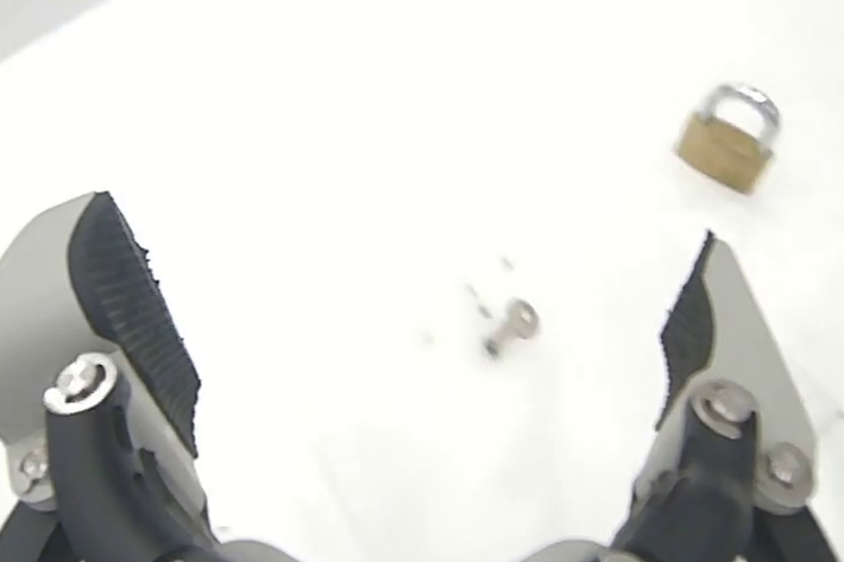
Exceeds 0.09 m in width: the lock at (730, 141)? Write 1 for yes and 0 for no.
0
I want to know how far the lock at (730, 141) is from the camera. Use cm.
28.4 cm.
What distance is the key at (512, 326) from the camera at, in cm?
27.9 cm.
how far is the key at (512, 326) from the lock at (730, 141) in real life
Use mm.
144 mm.
